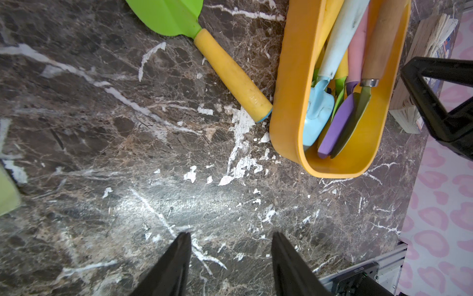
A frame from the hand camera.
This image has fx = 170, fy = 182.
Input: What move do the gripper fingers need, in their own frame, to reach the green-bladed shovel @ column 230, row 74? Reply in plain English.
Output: I'd say 0.1 cm left, 7.4 cm up and 11.6 cm forward.
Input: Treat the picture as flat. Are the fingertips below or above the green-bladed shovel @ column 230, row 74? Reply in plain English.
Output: The fingertips appear below the green-bladed shovel @ column 230, row 74 in the picture.
